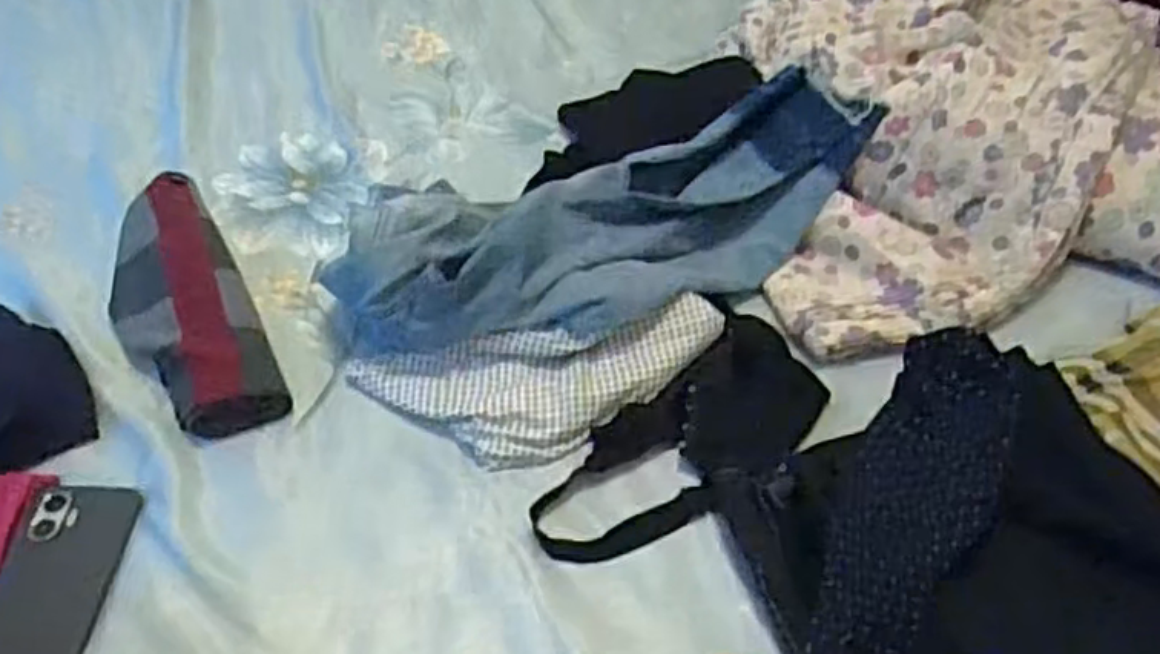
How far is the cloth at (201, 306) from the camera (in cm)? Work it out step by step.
Endpoints: (153, 178), (277, 421)
True size ≈ 24.5 cm
Apparent size = √((277 - 153)² + (421 - 178)²) = 273 px
Focal length ≈ 980 px
Depth = focal length · true size / apparent size = 980 · 24.5 / 273 = 87.9 cm
